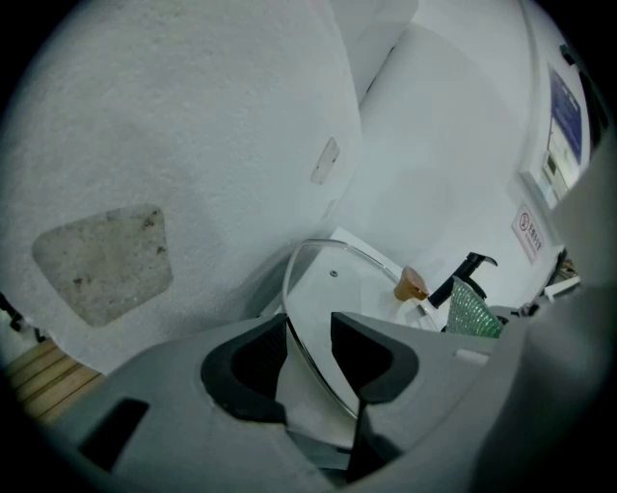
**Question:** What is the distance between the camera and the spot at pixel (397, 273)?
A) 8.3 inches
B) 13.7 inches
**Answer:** B) 13.7 inches

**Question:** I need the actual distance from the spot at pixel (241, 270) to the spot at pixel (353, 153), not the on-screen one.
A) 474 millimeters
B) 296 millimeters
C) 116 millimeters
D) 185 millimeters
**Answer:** B) 296 millimeters

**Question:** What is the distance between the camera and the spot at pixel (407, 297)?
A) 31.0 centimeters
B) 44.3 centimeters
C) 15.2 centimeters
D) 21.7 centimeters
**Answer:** C) 15.2 centimeters

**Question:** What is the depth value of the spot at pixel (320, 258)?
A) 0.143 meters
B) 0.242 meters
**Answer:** B) 0.242 meters

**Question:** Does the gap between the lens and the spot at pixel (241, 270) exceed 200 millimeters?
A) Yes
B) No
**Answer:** B) No

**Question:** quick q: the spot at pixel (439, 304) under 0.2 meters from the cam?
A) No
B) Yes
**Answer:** A) No

